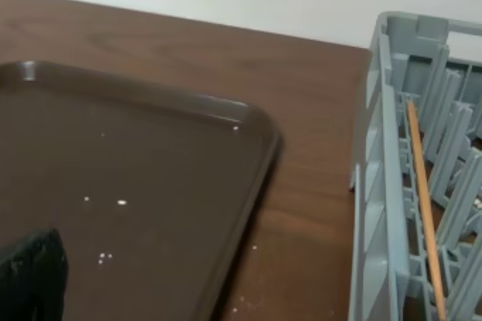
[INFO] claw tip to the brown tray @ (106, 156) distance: 311 mm.
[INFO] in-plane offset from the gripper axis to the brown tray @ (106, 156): 144 mm left, then 128 mm down.
